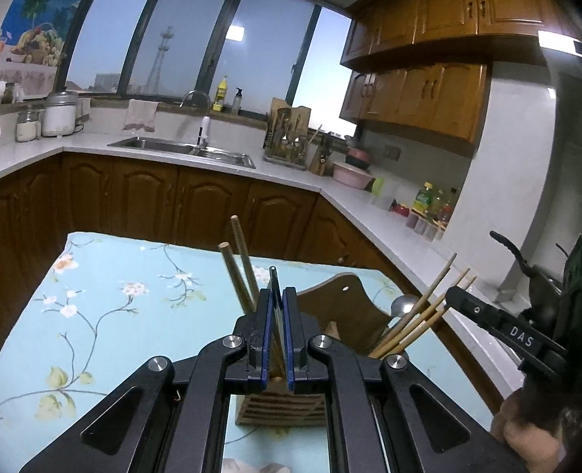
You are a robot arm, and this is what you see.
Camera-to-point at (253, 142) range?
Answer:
156.4 centimeters
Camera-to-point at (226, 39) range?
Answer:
132.7 centimeters
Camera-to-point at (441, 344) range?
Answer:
42.7 centimeters
